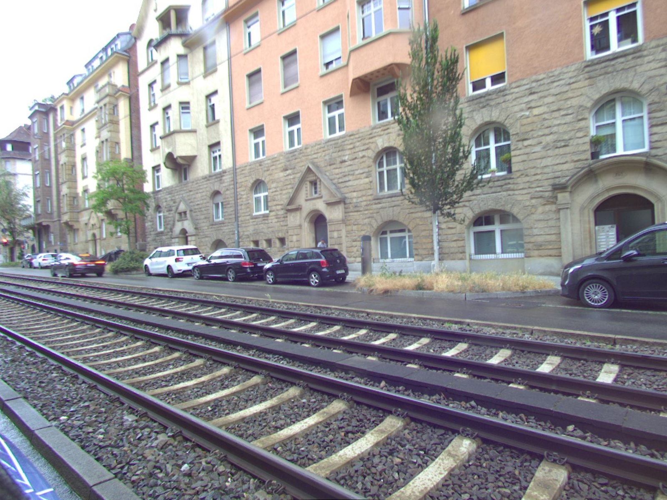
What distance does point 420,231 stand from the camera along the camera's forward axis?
17621 mm

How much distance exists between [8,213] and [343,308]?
54.8 meters

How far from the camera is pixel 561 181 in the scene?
13.9 m

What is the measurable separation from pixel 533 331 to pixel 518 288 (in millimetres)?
3843

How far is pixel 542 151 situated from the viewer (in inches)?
566

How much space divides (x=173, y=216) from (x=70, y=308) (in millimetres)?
20365

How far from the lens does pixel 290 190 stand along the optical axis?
22943mm

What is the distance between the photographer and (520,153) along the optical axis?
14.8 metres

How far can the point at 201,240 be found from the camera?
29.2 m

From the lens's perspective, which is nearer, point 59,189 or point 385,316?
point 385,316

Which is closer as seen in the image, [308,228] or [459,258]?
[459,258]

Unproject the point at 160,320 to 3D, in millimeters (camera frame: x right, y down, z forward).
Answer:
(-3622, 1435, 8800)

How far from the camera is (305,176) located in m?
21.8

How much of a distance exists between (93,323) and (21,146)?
261 feet

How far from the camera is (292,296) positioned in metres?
13.2

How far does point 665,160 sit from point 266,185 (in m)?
18.5

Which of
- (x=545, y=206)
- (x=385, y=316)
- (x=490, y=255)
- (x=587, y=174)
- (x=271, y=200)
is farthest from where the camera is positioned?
(x=271, y=200)

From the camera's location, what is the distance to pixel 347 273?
647 inches

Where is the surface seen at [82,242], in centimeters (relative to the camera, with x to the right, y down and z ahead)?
(-2674, -82, 4488)

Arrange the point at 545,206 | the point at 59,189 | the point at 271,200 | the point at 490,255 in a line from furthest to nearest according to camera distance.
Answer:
1. the point at 59,189
2. the point at 271,200
3. the point at 490,255
4. the point at 545,206

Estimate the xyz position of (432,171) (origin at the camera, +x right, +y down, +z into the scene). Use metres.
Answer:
(3.11, -2.39, 13.02)

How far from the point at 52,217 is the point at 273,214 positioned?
4176cm
